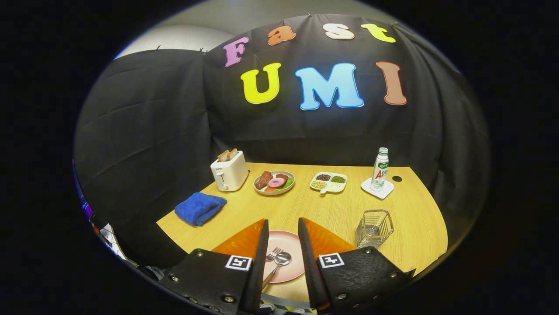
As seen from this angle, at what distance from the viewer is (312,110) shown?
2.342 ft

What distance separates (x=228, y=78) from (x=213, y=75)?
19.3 cm

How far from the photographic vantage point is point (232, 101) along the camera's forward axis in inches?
33.41

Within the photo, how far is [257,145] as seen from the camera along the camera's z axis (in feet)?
3.087

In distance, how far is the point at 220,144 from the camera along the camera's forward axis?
1.068m

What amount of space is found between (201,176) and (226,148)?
339mm

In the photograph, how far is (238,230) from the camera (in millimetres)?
398

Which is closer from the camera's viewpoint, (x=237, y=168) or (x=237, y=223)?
(x=237, y=223)

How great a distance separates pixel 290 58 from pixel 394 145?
827mm

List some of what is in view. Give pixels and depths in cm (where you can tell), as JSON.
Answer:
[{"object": "clear bottle", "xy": [381, 169]}, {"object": "white toaster", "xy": [229, 173], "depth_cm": 58.3}, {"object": "white divided tray", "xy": [329, 183], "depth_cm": 58.8}, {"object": "white square coaster", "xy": [381, 194], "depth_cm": 44.3}, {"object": "light wood-grain table", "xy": [331, 209], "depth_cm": 44.6}]

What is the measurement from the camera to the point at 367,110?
1.973 feet

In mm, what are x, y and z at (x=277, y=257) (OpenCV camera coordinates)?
(-17, 292, 285)

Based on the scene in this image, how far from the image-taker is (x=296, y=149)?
85.0 centimetres

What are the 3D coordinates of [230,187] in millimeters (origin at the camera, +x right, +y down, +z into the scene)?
(-245, 141, 607)

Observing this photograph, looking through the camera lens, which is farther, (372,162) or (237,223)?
(372,162)

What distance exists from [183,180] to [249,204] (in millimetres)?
683

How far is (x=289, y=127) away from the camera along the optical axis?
80.5 cm

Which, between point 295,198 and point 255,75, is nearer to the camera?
point 295,198
